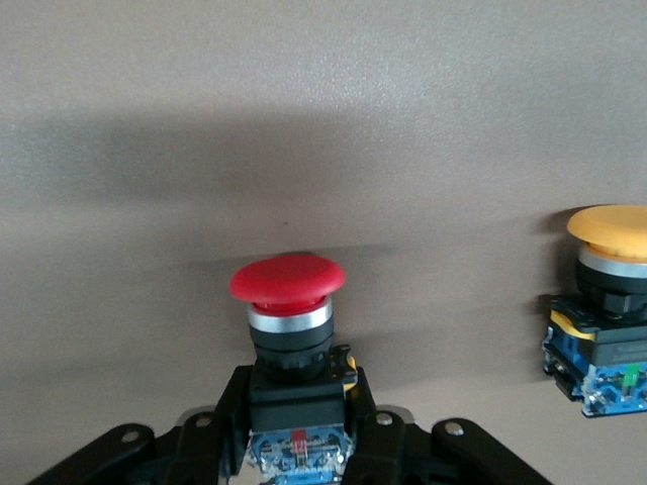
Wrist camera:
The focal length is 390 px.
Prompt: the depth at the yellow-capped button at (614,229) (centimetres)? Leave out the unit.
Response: 13.0

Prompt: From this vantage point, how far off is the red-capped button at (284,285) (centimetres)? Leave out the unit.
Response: 12.3

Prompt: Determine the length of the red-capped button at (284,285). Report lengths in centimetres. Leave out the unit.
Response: 3.8

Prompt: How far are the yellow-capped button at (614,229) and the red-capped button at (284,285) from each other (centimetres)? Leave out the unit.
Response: 11.2

